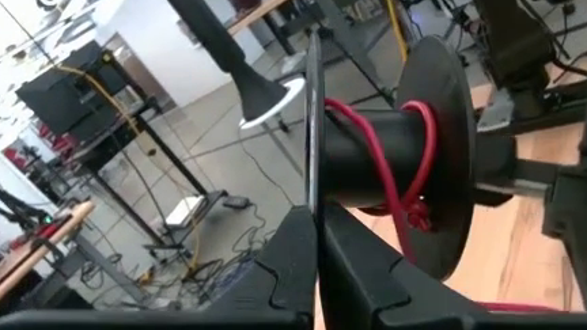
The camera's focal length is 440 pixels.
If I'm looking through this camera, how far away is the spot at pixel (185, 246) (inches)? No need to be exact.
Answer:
116
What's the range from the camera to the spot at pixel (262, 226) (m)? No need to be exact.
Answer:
2.67
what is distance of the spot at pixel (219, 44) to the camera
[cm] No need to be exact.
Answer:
199
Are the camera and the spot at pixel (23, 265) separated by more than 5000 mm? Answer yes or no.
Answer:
no
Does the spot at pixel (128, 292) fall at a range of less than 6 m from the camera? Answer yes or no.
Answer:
yes
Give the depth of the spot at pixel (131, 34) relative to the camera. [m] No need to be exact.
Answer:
5.21
